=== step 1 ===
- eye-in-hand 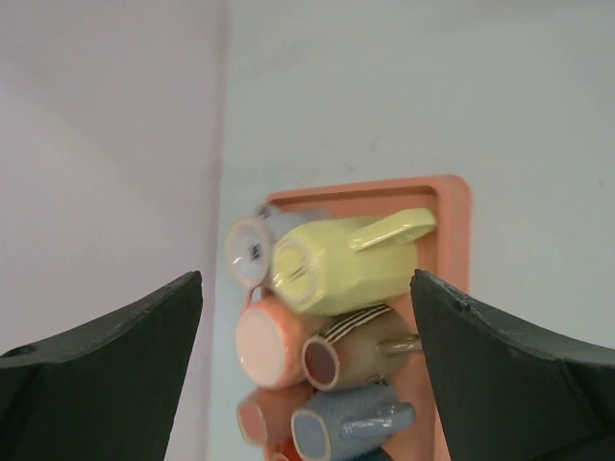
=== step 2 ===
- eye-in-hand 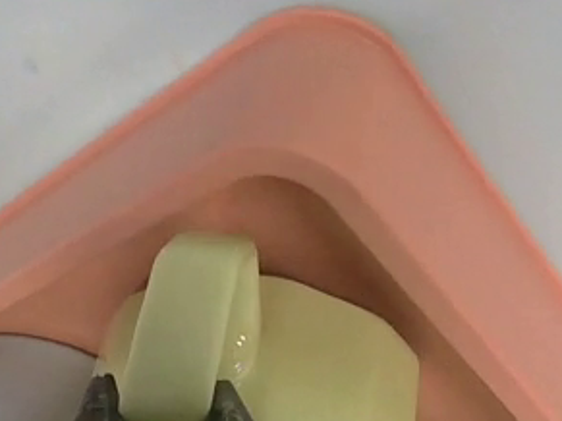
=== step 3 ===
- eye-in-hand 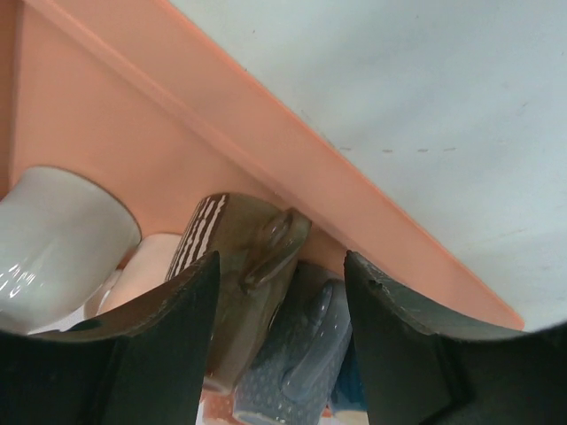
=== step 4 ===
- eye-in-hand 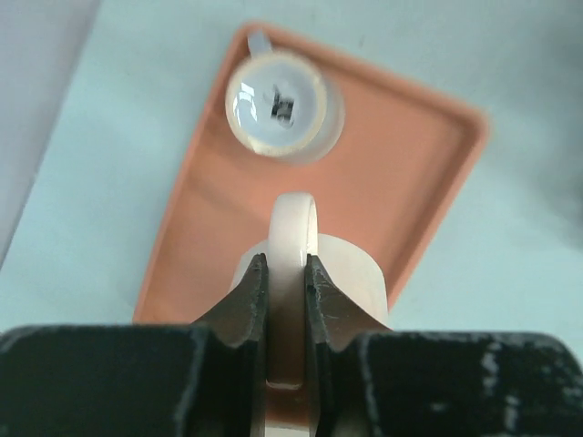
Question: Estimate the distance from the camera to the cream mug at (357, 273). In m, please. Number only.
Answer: 0.19

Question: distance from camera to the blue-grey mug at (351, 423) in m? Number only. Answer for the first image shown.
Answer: 0.30

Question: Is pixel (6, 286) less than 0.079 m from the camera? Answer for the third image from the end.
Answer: No

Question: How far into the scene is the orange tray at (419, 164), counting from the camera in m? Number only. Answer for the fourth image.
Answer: 0.30

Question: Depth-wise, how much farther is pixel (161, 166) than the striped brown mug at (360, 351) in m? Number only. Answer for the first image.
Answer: 0.22

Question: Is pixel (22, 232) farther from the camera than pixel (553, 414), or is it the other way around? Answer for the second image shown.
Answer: pixel (22, 232)

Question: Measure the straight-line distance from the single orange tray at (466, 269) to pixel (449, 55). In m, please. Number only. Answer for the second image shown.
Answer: 0.04

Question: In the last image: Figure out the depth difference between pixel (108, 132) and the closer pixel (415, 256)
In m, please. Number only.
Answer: 0.07

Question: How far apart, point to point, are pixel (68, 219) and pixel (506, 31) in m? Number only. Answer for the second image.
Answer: 0.10

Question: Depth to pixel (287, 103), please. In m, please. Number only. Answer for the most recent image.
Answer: 0.22

